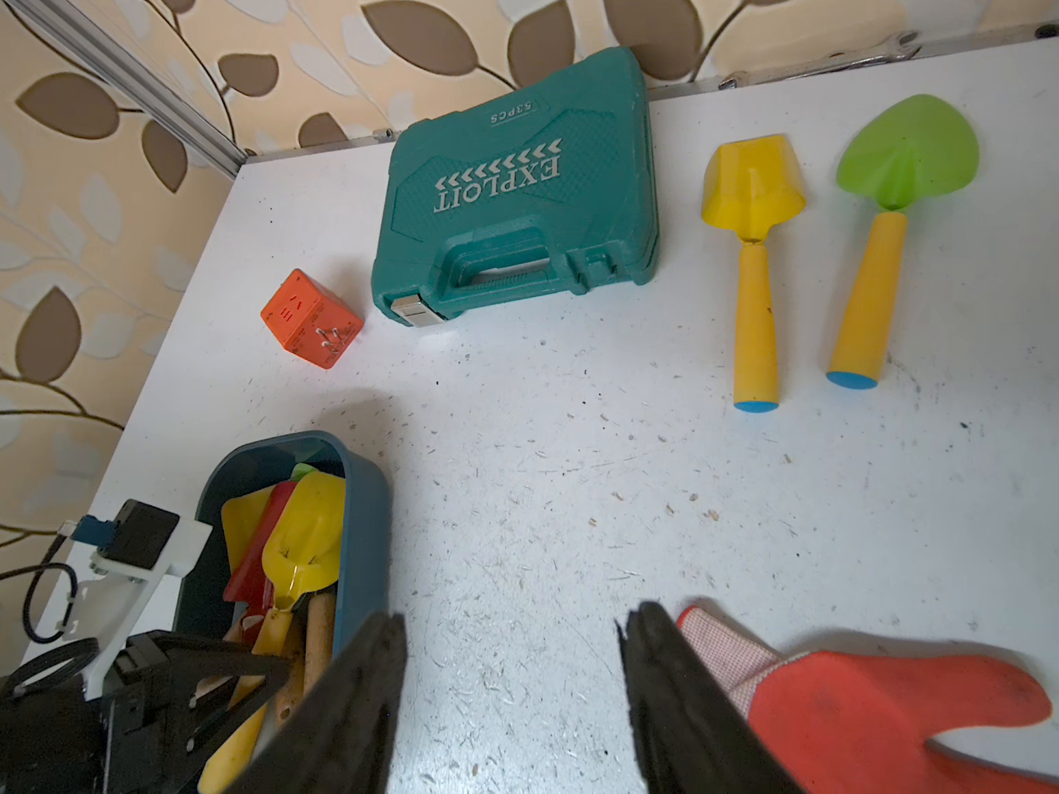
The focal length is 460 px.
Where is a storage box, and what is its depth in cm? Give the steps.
Position in the image: (523, 197)
Edge pixels: (384, 212), (651, 161)
Size in pixels = sqrt((651 - 384)^2 + (212 - 161)^2) = 272 px
Physical size ≈ 23.5 cm
Distance from the camera = focal length * physical size / size in pixels = 460 * 23.5 / 272 = 39.7 cm
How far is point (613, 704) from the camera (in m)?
0.279
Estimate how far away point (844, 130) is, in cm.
33.5
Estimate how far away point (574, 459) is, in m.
0.336
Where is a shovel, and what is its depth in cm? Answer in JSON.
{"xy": [750, 182], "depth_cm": 32.4}
